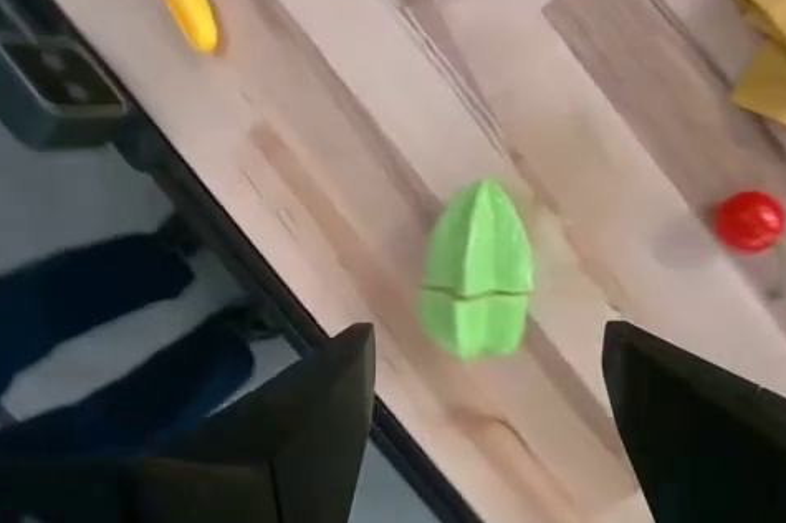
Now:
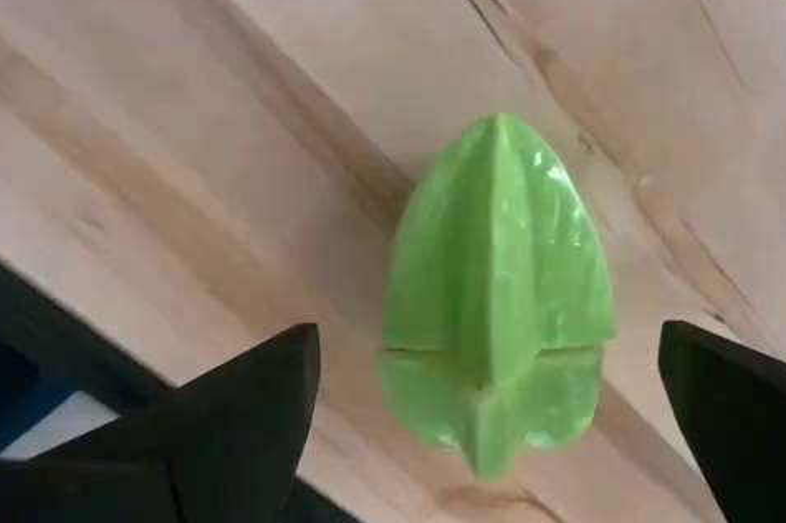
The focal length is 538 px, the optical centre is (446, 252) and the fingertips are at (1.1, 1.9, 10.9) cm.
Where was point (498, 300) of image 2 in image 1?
[470, 260]
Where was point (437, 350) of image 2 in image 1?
[444, 286]
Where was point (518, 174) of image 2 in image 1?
[488, 203]
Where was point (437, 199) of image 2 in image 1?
[451, 211]
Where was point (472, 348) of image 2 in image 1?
[459, 279]
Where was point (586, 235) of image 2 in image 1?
[520, 235]
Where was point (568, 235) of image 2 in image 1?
[510, 234]
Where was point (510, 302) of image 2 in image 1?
[477, 263]
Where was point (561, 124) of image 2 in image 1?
[524, 189]
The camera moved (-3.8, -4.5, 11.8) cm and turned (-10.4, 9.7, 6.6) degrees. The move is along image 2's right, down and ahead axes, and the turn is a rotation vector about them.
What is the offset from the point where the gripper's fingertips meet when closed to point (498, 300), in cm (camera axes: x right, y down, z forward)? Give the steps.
In image 1: (470, 260)
Lens distortion: small
Corrected for the turn = (470, 260) rotated by (10.4, -9.7, -6.6) degrees = (373, 164)
Disparity in y = 164 - 300 = -136 px
Pixels from centre = 164 - 252 = -88 px
Depth = (focal length · move down - pixels from centre · move ahead) / disparity = (538 · (-4.5) - (-88) · 11.8) / (-136) = (-2421 - (-1038.4)) / (-136) = -1382.6 / (-136) = 10.2 cm
Right of the camera = (x - centre x) · depth / focal length = (498 - 446) · 10.2 / 538 = 1.0 cm
Down from the camera = (y - centre y) · depth / focal length = (300 - 252) · 10.2 / 538 = 0.9 cm
Offset = (right, down, depth) - fingertips = (1.0, 0.9, 10.2) - (1.1, 1.9, 10.9) = (-0.1, -1.0, -0.7) cm
Between the fingers? maybe
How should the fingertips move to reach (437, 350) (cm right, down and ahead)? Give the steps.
In image 1: (444, 286)
Lens distortion: small
Corrected for the turn = (444, 286) rotated by (10.4, -9.7, -6.6) degrees = (350, 193)
Disparity in y = 193 - 350 = -157 px
Pixels from centre = 193 - 252 = -59 px
Depth = (focal length · move down - pixels from centre · move ahead) / disparity = (538 · (-4.5) - (-59) · 11.8) / (-157) = (-2421 - (-696.2)) / (-157) = -1724.8 / (-157) = 11.0 cm
Right of the camera = (x - centre x) · depth / focal length = (437 - 446) · 11.0 / 538 = -0.2 cm
Down from the camera = (y - centre y) · depth / focal length = (350 - 252) · 11.0 / 538 = 2.0 cm
Offset = (right, down, depth) - fingertips = (-0.2, 2.0, 11.0) - (1.1, 1.9, 10.9) = (-1.3, 0.1, 0.1) cm
Between the fingers? yes
